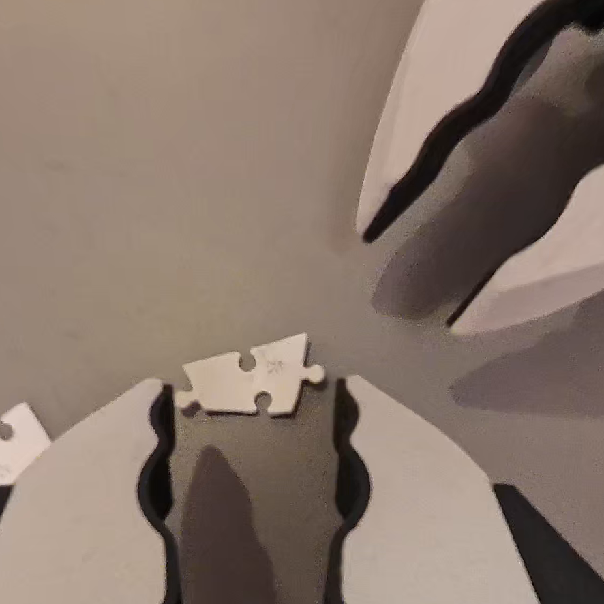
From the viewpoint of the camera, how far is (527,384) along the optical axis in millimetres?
172

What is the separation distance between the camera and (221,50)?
0.221 m

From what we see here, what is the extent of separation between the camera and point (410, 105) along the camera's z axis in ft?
0.471

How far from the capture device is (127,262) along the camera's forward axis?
0.623ft

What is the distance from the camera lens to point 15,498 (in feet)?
0.264
